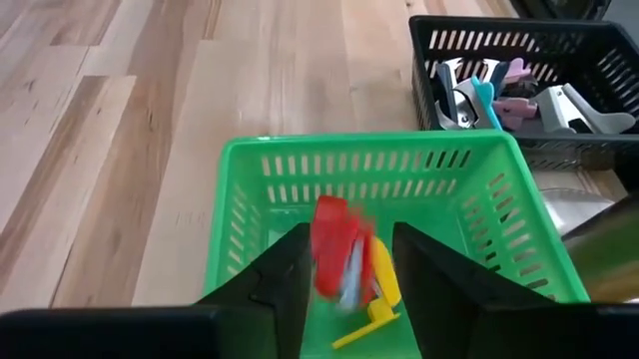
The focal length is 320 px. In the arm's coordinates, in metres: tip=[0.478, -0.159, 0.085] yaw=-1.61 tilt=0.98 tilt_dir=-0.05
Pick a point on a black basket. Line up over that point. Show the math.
Black basket: pixel (580, 53)
Going straight down, the gripper lands at: (346, 286)
Offset right in the image ≈ 0.187 m
Offset up in the image ≈ 0.178 m
Image right, in the arm's axes = (cos(yaw), sin(yaw)) = (cos(-1.61), sin(-1.61)) = (-0.039, -0.999)
Image up, in the arm's axes = (-sin(yaw), cos(yaw)) = (0.999, -0.039)
Move = offset right * image right + offset up * image up = 0.187 * (-0.039, -0.999) + 0.178 * (0.999, -0.039) = (0.171, -0.194) m
New position = tip + move = (0.478, -0.159) + (0.171, -0.194) = (0.649, -0.353) m
Distance to move = sqrt(0.171^2 + (-0.194)^2) = 0.259 m
Lined up to begin with (within 0.02 m)? 0.259 >= 0.02, so no
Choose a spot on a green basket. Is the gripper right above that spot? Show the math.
Green basket: pixel (437, 179)
Going straight down, the gripper lands at: (346, 286)
Offset right in the image ≈ 0.057 m
Offset up in the image ≈ 0.065 m
Image right, in the arm's axes = (cos(yaw), sin(yaw)) = (cos(-1.61), sin(-1.61)) = (-0.039, -0.999)
Image up, in the arm's axes = (-sin(yaw), cos(yaw)) = (0.999, -0.039)
Move = offset right * image right + offset up * image up = 0.057 * (-0.039, -0.999) + 0.065 * (0.999, -0.039) = (0.063, -0.059) m
New position = tip + move = (0.478, -0.159) + (0.063, -0.059) = (0.541, -0.218) m
Distance to move = sqrt(0.063^2 + (-0.059)^2) = 0.086 m
Lined up (within 0.02 m)? 0.086 >= 0.02, so no
